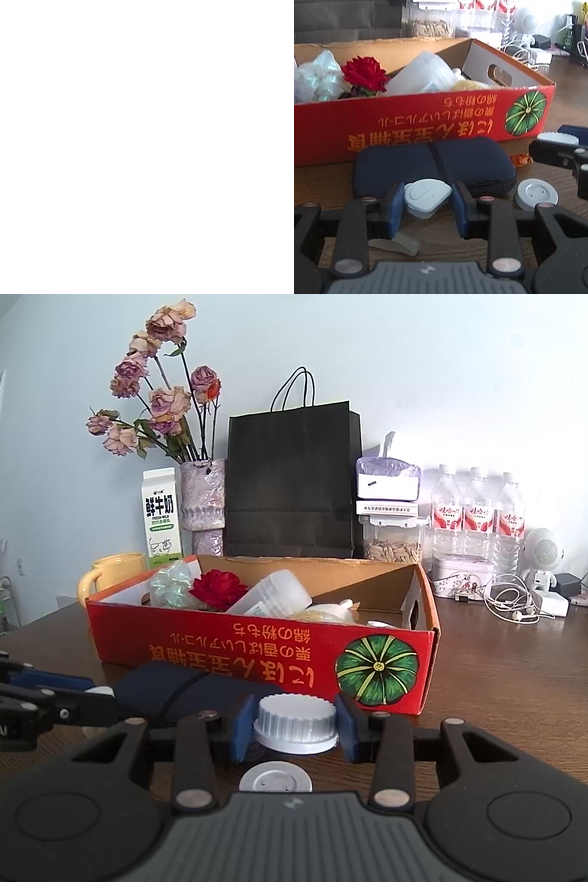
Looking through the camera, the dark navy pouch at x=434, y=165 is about 22 centimetres away.
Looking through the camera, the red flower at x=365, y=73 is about 29 centimetres away.
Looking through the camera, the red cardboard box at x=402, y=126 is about 25 centimetres away.
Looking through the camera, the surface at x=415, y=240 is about 19 centimetres away.
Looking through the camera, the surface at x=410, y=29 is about 56 centimetres away.
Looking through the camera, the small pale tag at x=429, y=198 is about 13 centimetres away.
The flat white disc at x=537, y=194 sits 23 centimetres from the camera.
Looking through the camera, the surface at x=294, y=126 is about 21 centimetres away.
